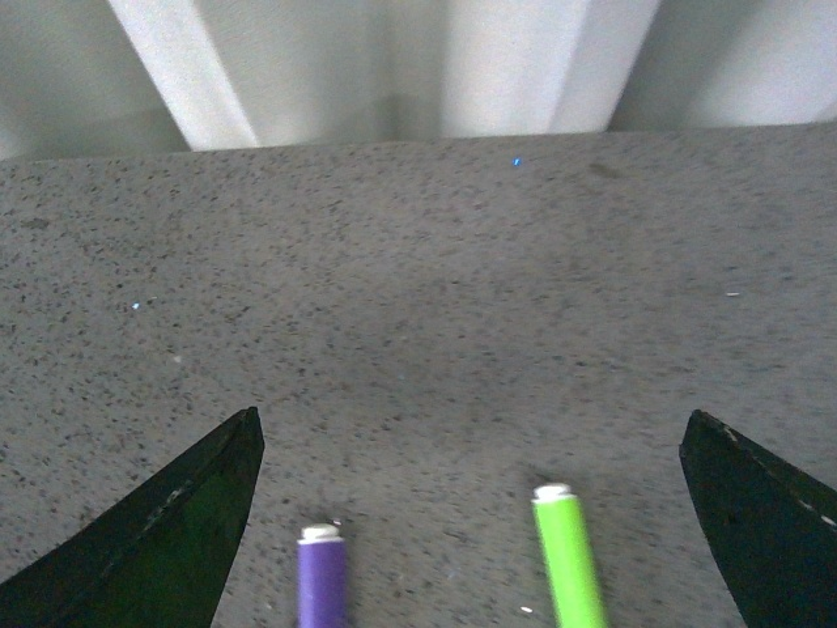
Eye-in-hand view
fingertips to the purple pen under 2 inches? (yes/no)
No.
